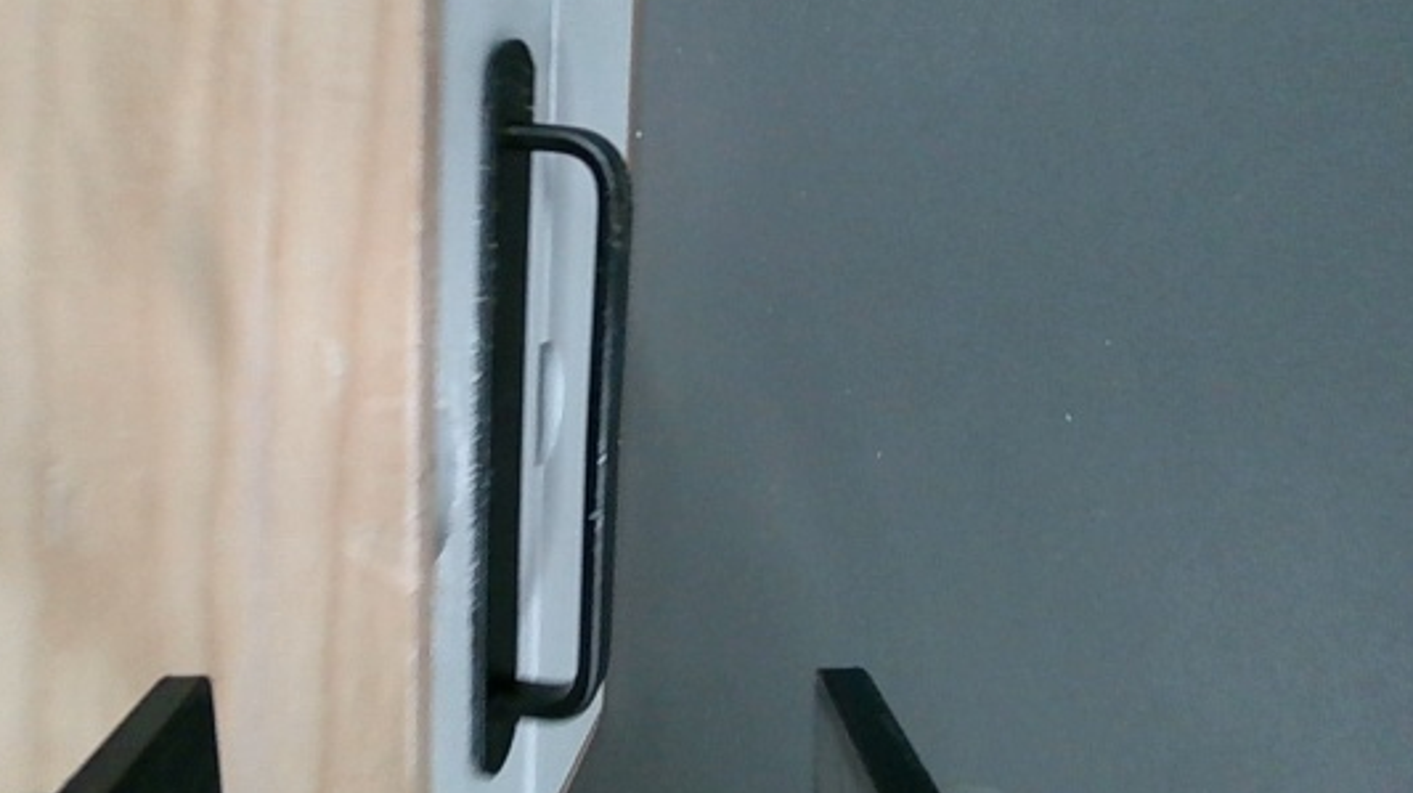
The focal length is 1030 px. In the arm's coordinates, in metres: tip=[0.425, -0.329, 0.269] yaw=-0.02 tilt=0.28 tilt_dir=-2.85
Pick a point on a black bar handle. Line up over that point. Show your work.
Black bar handle: pixel (603, 423)
Going straight down, the gripper lands at: (732, 387)
Gap right in the image ≈ -0.014 m
Gap up in the image ≈ 0.024 m (measured parallel to the ground, though from here the point appears below the landing spot)
Image right, in the arm's axes = (cos(yaw), sin(yaw)) = (cos(-0.02), sin(-0.02)) = (1.000, -0.020)
Image up, in the arm's axes = (-sin(yaw), cos(yaw)) = (0.020, 1.000)
Move = gap right × image right + gap up × image up = -0.014 × (1.000, -0.020) + 0.024 × (0.020, 1.000) = (-0.014, 0.024) m
Goal = tip + move = (0.425, -0.329) + (-0.014, 0.024) = (0.411, -0.305) m
Length of the move = √((-0.014)² + 0.024²) = 0.028 m
Lined up to begin with (within 0.02 m)? 0.028 ≥ 0.02, so no
